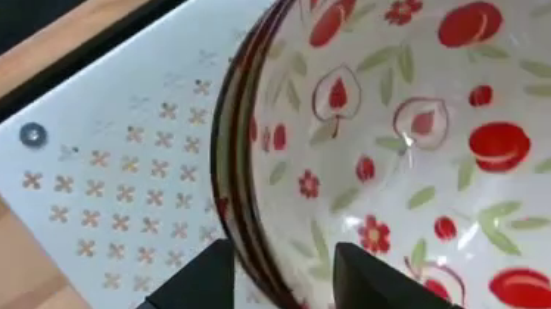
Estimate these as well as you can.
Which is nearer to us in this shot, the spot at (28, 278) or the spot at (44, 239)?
the spot at (44, 239)
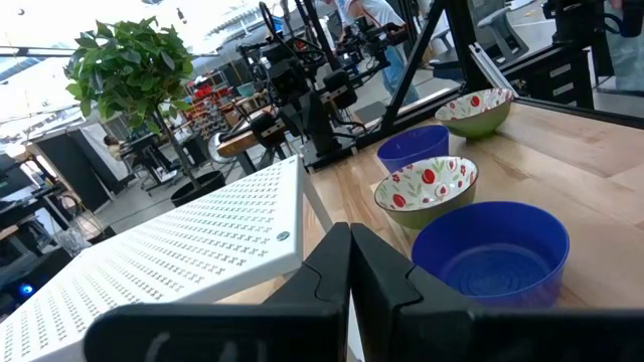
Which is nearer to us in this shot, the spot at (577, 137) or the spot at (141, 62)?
the spot at (577, 137)
